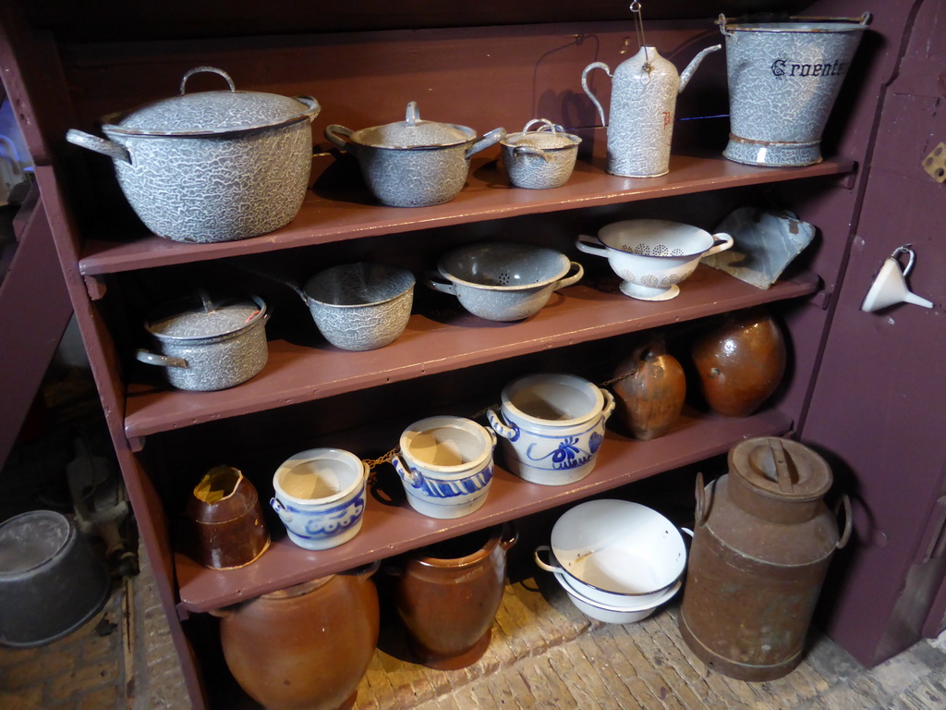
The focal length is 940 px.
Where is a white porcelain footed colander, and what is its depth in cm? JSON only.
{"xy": [653, 253], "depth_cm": 213.9}
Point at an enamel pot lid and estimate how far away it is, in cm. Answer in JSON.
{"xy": [210, 112], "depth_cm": 147.4}
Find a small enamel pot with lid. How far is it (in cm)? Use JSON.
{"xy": [412, 158], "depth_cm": 165.8}
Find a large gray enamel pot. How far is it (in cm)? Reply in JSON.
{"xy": [212, 161], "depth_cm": 146.0}
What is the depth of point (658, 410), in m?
2.137
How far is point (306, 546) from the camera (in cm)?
187.2
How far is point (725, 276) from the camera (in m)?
2.150
